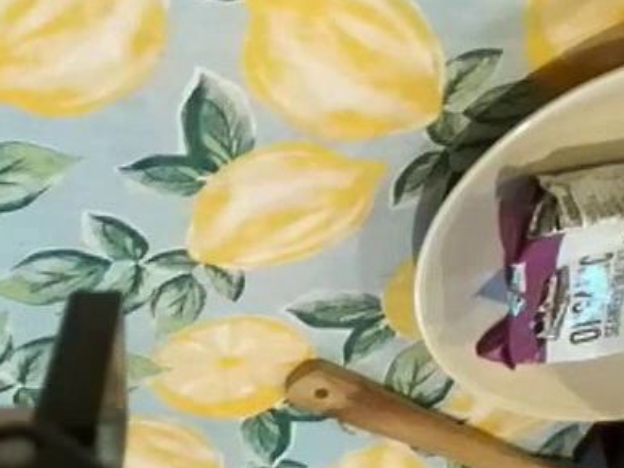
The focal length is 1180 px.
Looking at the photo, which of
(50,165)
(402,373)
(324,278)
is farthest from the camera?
(402,373)

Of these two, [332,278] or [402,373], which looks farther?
[402,373]

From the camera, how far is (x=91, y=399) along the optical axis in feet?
0.415

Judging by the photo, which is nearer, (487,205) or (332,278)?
(487,205)

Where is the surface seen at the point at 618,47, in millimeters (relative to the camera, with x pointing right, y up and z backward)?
(119, 73, -470)

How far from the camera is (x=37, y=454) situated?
11.3 centimetres

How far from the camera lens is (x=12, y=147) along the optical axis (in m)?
0.460

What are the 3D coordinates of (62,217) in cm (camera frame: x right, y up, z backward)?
(-10.5, 0.7, -49.0)

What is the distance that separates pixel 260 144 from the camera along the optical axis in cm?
47.8

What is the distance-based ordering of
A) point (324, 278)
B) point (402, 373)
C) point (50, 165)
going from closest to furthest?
point (50, 165) < point (324, 278) < point (402, 373)

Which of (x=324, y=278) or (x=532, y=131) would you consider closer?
(x=532, y=131)

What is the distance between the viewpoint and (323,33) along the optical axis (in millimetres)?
445

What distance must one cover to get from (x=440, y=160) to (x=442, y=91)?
0.038m

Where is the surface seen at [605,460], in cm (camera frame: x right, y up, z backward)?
(15.0, -11.6, -62.7)

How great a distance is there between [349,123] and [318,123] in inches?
0.49

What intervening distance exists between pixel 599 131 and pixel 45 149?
0.223 m

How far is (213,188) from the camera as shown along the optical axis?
19.32 inches

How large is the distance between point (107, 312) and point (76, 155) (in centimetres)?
33.6

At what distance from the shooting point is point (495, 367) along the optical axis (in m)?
0.561

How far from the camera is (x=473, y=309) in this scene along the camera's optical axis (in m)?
0.525

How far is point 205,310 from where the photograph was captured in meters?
0.542

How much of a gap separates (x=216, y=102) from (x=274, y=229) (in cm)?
7.6

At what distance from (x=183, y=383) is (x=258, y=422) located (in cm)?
5.3
